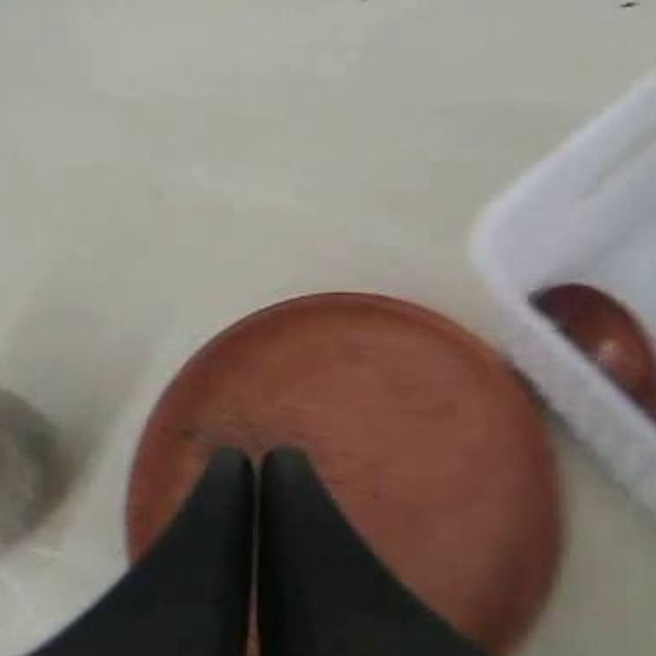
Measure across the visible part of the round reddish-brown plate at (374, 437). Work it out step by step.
Physical size ≈ 14.9 cm
Edges: (156, 401), (561, 505)
Apparent size = √((561 − 156)² + (505 − 401)²) = 418 px
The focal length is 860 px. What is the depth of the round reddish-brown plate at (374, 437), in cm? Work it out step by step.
Distance = focal length × physical size ÷ apparent size = 860 × 14.9 ÷ 418 = 30.7 cm
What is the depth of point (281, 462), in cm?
11.3
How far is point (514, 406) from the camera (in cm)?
29.8
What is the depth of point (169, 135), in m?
0.391
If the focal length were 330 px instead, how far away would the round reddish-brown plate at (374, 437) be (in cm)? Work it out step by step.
Distance = focal length × physical size ÷ apparent size = 330 × 14.9 ÷ 418 = 11.8 cm
